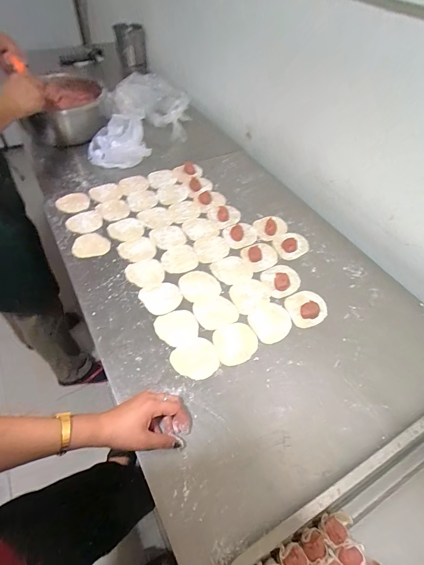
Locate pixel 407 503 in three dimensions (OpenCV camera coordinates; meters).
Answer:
(0.264, 0.298, 0.427)

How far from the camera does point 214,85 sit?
0.96 meters

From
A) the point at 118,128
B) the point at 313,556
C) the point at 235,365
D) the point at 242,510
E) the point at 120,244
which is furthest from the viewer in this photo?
the point at 118,128

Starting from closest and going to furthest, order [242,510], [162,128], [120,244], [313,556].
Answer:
[313,556] → [242,510] → [120,244] → [162,128]

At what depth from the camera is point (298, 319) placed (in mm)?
601

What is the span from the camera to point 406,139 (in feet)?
2.21

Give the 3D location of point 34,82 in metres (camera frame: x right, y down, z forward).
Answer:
(-0.488, -0.551, 0.868)

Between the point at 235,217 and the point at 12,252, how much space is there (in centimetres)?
64.2

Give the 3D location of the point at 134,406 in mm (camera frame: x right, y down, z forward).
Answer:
(-107, 173, 439)

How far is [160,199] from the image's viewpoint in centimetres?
81.1

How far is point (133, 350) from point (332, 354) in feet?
1.15

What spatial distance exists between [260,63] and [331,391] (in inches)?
36.36

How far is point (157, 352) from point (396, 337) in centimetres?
44.7

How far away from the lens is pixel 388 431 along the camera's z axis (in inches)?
19.00

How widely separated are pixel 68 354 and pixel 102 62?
1.22 m

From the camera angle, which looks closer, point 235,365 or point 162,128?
point 235,365

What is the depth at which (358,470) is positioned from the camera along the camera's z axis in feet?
1.33

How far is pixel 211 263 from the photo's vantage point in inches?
26.94

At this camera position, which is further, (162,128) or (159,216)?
(162,128)

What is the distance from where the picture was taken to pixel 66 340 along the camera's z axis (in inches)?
44.63

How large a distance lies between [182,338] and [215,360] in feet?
0.24

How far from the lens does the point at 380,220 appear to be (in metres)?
0.71

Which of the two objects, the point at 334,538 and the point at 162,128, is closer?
the point at 334,538
